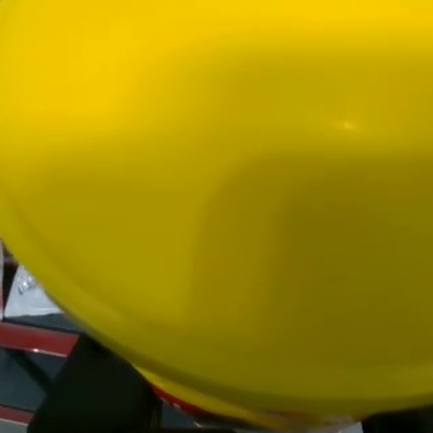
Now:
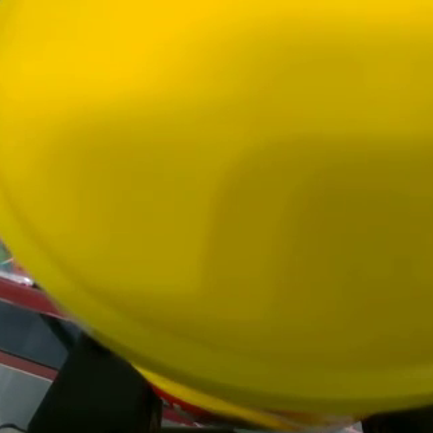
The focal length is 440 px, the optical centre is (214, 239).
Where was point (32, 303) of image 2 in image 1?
[4, 340]
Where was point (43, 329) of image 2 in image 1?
[17, 373]
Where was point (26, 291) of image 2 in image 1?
out of view
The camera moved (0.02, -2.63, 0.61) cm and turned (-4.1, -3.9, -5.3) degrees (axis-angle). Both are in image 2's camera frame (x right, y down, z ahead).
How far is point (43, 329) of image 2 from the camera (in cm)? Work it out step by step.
Match in image 1: (17, 373)
Lens distortion: small
With the camera's turn undone = (17, 373) rotated by (4.1, 3.9, 5.3) degrees = (45, 320)
Shift in y = 320 − 329 = -9 px, too small to triangulate
Estimated depth ≈ 104.7 cm
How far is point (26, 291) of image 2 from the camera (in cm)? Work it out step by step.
Match in image 1: out of view, so can't triangulate
Estimated depth ≈ 67.6 cm
